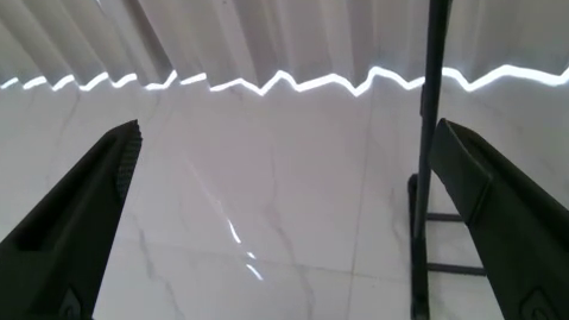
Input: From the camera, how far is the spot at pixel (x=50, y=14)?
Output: Roughly 1345 millimetres
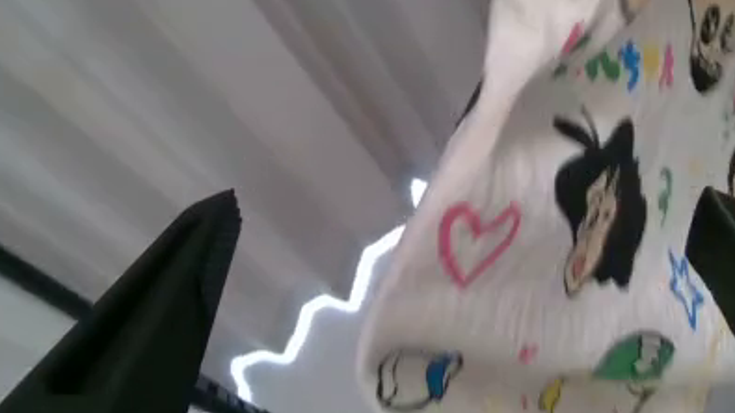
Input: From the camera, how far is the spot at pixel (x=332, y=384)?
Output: Roughly 1322 millimetres
